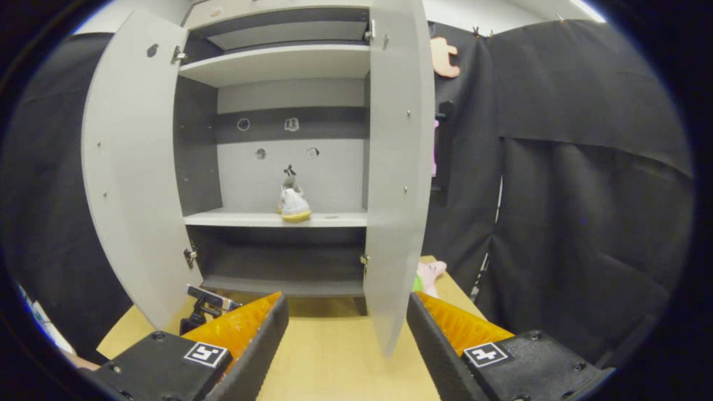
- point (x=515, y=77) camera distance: 722 millimetres
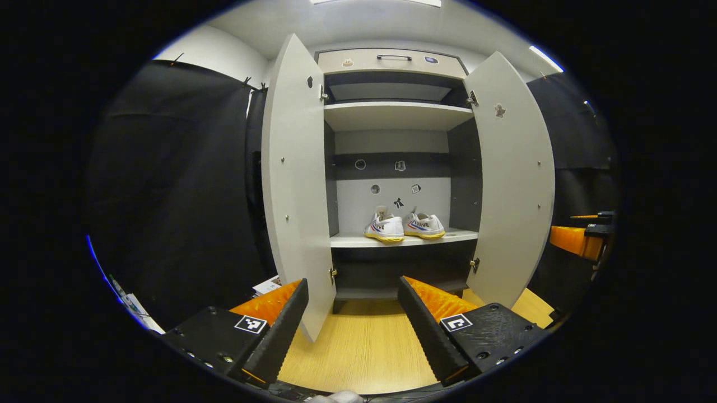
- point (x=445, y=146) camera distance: 661 millimetres
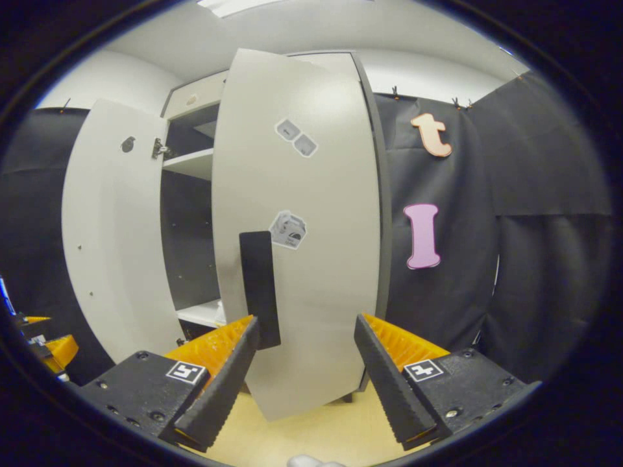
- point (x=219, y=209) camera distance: 231 millimetres
